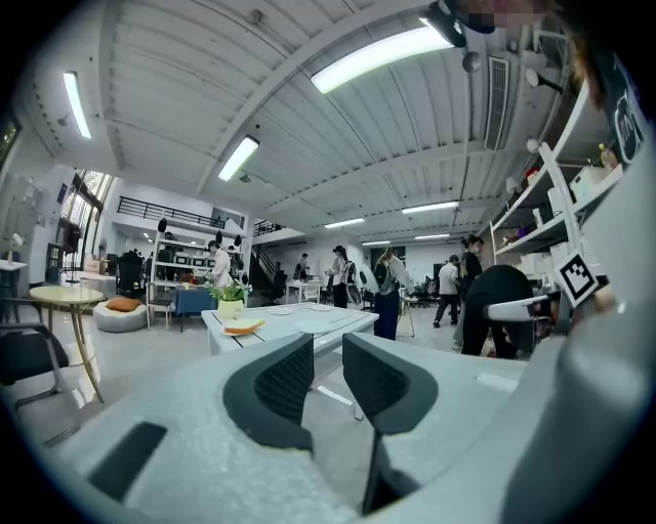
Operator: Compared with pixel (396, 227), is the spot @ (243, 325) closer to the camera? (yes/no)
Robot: yes
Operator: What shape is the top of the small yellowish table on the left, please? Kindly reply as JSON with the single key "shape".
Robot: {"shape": "round"}
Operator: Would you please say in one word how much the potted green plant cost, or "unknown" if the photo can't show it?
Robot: Unknown
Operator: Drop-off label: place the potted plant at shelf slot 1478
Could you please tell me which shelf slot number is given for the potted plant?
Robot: The potted plant should go at shelf slot 1478.
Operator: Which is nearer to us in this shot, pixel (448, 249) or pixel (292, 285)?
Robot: pixel (292, 285)
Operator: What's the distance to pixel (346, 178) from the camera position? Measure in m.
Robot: 2.65
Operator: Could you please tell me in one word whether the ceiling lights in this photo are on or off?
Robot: On
